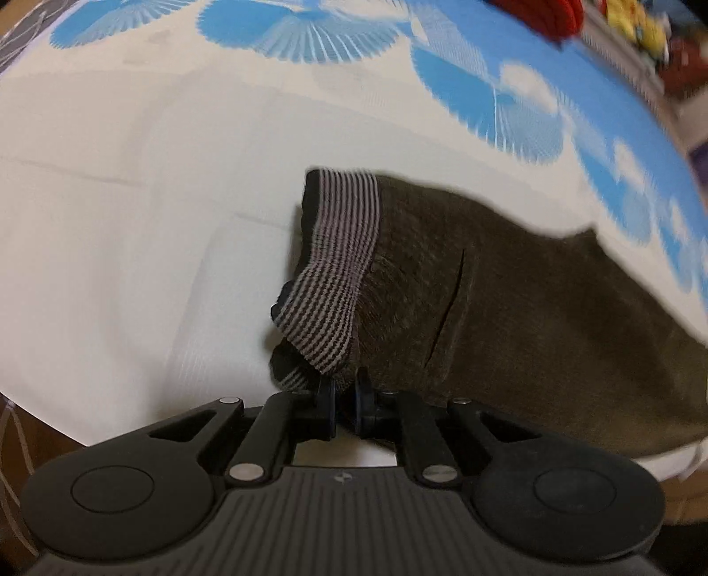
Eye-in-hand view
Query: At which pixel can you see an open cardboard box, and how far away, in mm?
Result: There isn't an open cardboard box in this view.
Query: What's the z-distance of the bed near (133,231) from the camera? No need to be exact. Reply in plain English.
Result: Looks like 212 mm.
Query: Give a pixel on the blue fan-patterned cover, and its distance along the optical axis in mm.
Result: (487,80), 374 mm
